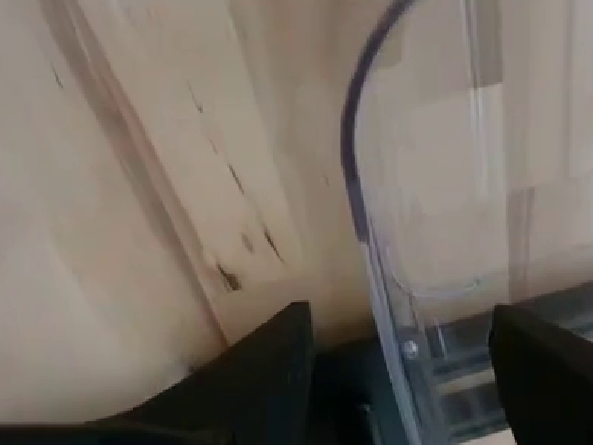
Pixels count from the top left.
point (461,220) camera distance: 22 cm.
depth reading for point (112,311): 22 cm.
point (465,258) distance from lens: 23 cm.
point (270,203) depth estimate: 21 cm.
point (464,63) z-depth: 18 cm.
